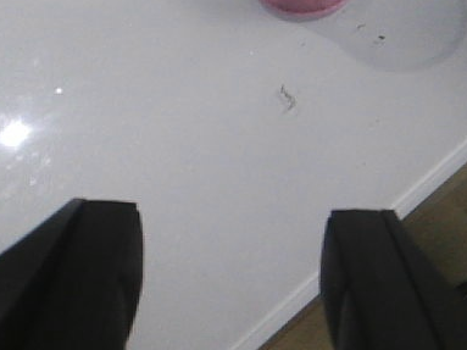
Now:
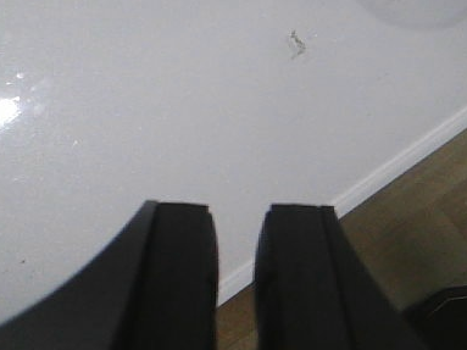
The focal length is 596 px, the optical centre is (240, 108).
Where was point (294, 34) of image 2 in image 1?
[283, 89]
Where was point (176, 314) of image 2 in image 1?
on the gripper
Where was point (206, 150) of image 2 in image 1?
[208, 216]
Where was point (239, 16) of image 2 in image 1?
[227, 76]
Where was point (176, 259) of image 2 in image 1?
on the gripper
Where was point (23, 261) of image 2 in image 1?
hidden
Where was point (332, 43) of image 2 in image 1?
[321, 94]
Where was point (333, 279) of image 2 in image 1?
on the gripper
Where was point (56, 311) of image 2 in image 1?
on the gripper
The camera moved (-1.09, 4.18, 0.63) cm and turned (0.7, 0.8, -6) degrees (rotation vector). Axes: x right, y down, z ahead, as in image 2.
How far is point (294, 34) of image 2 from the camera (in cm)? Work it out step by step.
Same point in image 1: (283, 89)
Lens distortion: small
With the camera's turn undone = (283, 89) rotated by (-0.7, -0.8, 6) degrees = (276, 100)
Disparity in y = 100 - 34 = 66 px
Pixels from centre = 100 - 108 = -8 px
Depth = (focal length * move down - pixels from centre * move ahead) / disparity = (596 * 4.18 - (-8) * 0.63) / 66 = (2491.28 - (-5.04)) / 66 = 2496.32 / 66 = 37.8 cm
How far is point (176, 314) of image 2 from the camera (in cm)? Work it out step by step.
Same point in image 1: it moves with the camera, so can't triangulate
Estimated depth ≈ 8.3 cm
